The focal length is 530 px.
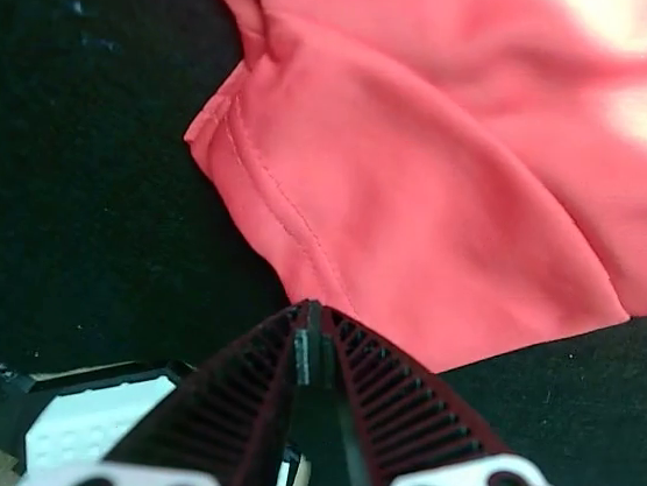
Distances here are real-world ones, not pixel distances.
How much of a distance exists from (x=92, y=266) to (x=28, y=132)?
2.02 inches

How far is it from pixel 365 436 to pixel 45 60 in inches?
6.14

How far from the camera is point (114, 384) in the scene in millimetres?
218

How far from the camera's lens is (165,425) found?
3.49 inches

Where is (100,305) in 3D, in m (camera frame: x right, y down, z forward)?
(-0.086, 0.024, 0.208)

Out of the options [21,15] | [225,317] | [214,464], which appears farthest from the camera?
[225,317]

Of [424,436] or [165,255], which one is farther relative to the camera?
[165,255]

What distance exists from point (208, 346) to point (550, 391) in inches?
5.60

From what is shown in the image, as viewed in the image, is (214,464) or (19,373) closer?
(214,464)

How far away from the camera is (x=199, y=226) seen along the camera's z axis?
0.195 meters

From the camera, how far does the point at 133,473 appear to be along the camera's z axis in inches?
3.00

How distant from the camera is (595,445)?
230 mm

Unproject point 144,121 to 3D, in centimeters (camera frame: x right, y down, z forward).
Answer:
(-6.0, -4.1, 17.8)

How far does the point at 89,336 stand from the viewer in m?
0.215

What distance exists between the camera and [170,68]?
0.564 feet

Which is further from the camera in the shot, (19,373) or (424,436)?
(19,373)

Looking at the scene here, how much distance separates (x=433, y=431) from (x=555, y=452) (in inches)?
6.92

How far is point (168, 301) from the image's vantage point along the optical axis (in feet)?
0.682

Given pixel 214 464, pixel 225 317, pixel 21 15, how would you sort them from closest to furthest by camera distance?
pixel 214 464 < pixel 21 15 < pixel 225 317

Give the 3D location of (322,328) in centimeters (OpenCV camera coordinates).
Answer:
(0.0, 2.0, 12.8)

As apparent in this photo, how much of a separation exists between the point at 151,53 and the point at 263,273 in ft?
0.281

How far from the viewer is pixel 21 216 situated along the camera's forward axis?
0.194 meters

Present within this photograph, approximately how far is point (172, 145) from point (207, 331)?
7.7 cm
